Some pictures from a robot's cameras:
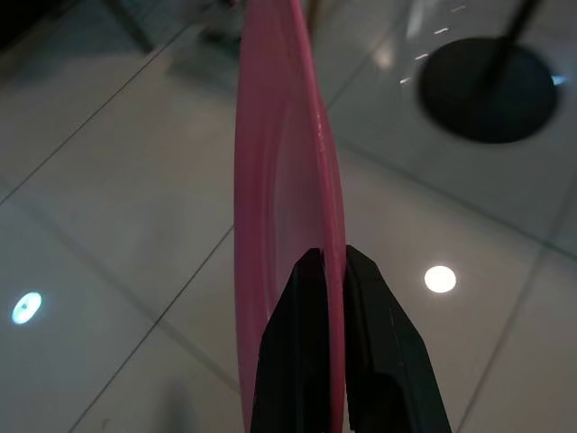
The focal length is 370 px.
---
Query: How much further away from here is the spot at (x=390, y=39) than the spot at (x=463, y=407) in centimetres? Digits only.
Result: 38
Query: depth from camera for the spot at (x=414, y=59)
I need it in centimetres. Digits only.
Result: 101
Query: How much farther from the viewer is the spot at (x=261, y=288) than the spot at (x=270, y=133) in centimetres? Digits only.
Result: 5
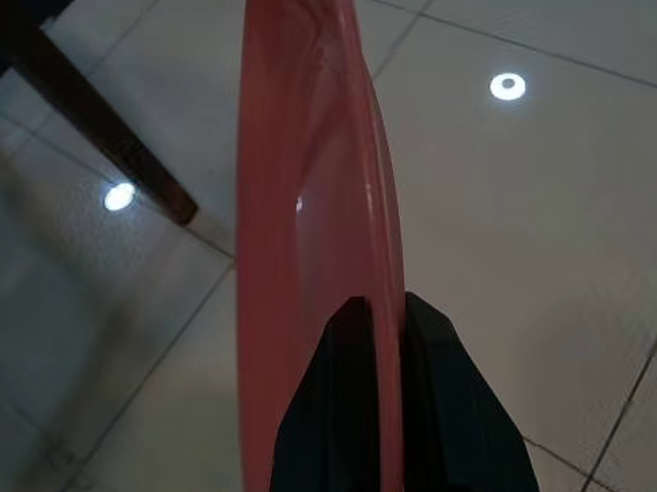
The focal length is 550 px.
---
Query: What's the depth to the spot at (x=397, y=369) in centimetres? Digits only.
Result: 8
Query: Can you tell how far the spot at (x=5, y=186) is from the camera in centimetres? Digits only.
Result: 103
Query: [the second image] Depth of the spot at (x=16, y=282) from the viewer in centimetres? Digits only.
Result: 93
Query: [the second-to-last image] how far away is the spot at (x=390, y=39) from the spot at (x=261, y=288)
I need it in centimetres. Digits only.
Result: 105
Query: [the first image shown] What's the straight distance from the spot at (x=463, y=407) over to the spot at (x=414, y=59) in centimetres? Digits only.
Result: 85
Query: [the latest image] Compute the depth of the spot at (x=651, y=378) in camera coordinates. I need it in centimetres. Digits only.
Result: 68
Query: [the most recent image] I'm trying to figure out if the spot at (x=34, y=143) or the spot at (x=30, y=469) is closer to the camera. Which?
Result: spot at (x=30, y=469)
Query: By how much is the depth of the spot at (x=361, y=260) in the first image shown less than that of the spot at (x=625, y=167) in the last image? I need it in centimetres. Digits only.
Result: 71
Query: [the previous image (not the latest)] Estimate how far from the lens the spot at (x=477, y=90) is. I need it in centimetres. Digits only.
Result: 91
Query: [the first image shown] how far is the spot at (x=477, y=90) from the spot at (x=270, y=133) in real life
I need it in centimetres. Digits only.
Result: 93
